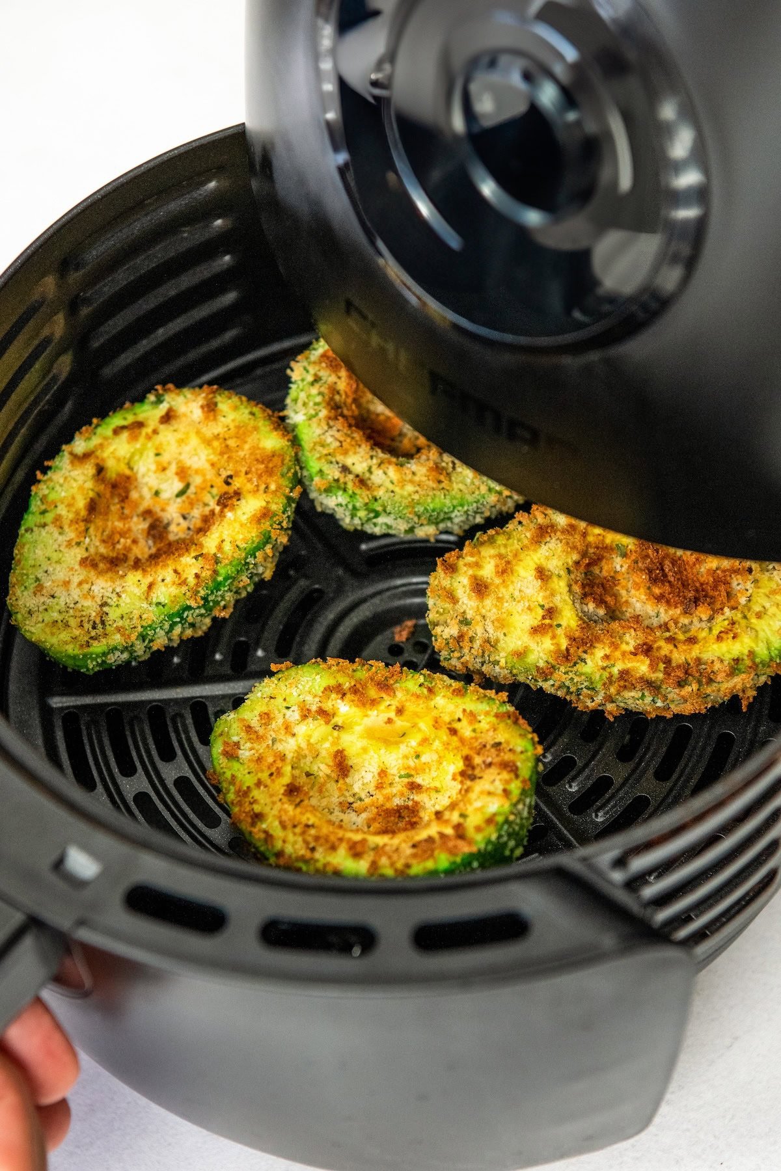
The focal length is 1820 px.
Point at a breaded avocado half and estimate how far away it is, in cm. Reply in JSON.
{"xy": [376, 772], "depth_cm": 48.2}
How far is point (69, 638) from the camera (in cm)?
50.6
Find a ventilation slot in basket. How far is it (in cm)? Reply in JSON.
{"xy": [470, 932], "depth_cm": 42.7}
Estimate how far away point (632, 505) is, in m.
0.40
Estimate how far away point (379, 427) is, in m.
0.56
